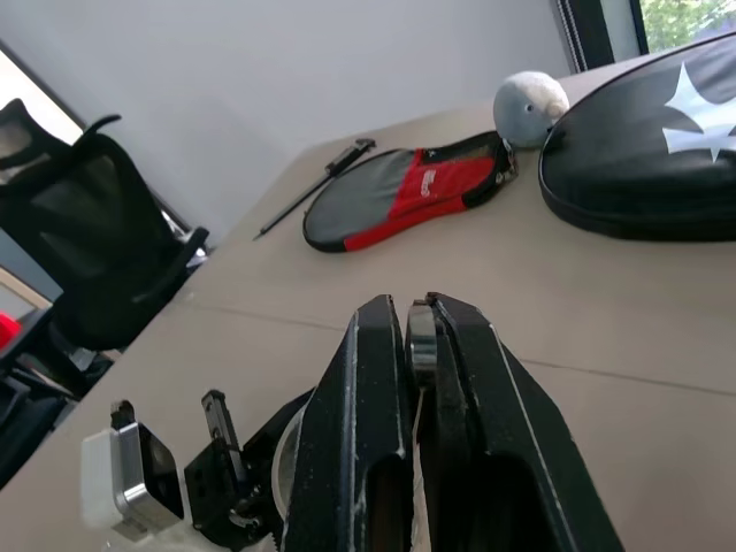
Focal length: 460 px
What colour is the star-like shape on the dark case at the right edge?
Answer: White or light silver
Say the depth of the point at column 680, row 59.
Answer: about 38.4 cm
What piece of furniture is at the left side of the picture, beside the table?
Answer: A black office chair
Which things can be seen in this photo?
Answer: A black gripper, a table, two racket-style cases, a thin dark rod-like tool, a small round plush toy, a small camera-like device, a window and black office chairs.
